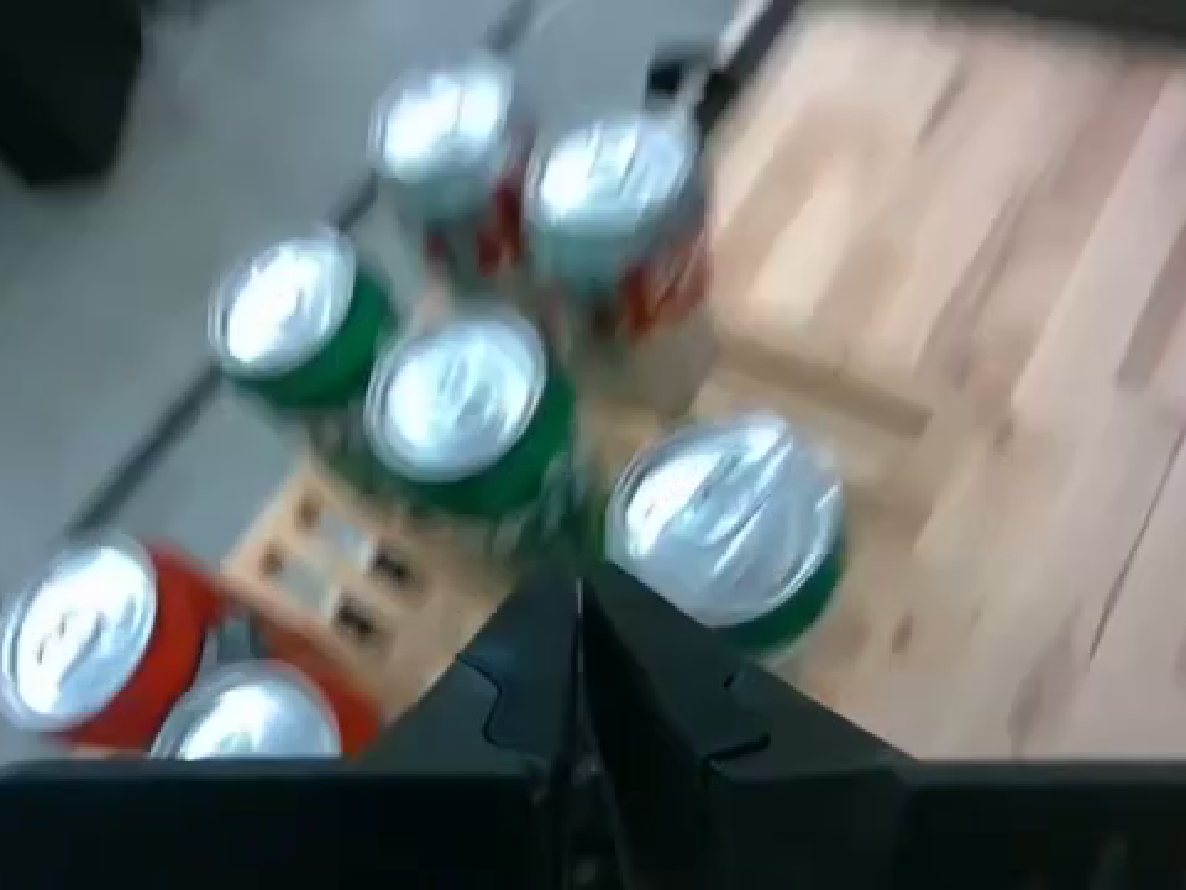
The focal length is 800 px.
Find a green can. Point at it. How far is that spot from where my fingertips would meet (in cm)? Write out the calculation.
Where the fingertips would meet: at (578, 592), depth ≈ 11.0 cm
Green can: at (302, 325), depth ≈ 26.1 cm
Ahead = object depth - fingertip depth = 26.1 - 11.0 = 15.1 cm
Right of the fingertips ≈ -7.6 cm
Down from the fingertips ≈ -6.0 cm
Distance = √(ahead² + right² + down²) = √(15.1² + (-7.6)² + (-6.0)²) = 17.9 cm
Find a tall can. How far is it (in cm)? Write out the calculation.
Position in the image: (455, 124)
Opposite edges: (434, 70), (490, 285)
Size in pixels = √((490 - 434)² + (285 - 70)²) = 222 px
Real size ≈ 8.2 cm
Distance = focal length · real size / size in pixels = 800 · 8.2 / 222 = 29.5 cm
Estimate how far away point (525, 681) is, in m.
0.07
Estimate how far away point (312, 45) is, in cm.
218.9
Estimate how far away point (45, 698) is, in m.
0.22
